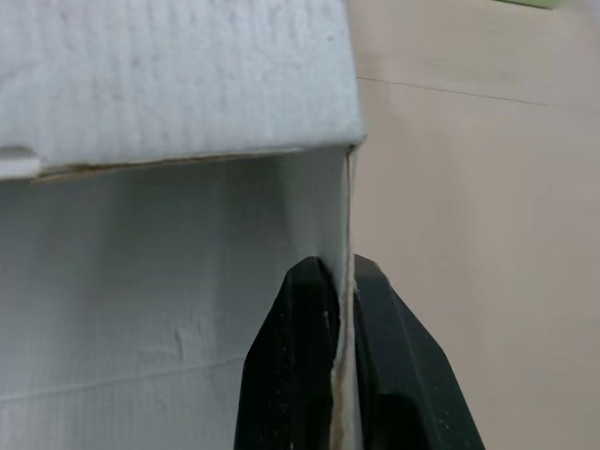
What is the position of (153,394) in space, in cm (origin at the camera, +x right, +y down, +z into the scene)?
(-4.3, 5.0, 11.4)

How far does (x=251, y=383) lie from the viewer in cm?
6.3

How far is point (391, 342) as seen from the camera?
66mm

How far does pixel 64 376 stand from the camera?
0.114 meters

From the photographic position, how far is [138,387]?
11.4 centimetres

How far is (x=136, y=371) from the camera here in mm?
116

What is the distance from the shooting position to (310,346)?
0.212ft

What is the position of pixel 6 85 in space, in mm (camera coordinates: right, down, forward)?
(-46, -22, 62)

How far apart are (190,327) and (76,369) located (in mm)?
35

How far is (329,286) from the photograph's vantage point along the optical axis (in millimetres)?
76

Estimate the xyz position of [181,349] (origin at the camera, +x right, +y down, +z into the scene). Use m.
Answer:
(-0.036, 0.038, 0.119)

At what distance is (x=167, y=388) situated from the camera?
0.115m

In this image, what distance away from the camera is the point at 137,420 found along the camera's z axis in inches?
4.39
